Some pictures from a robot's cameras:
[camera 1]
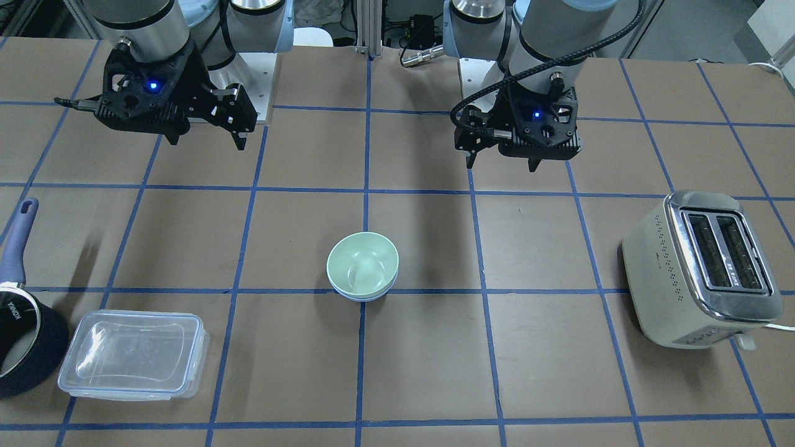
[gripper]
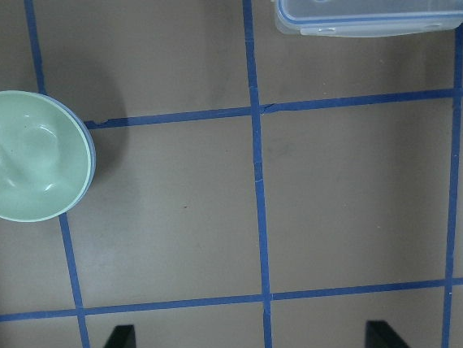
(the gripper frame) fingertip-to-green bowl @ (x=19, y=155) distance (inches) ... 15
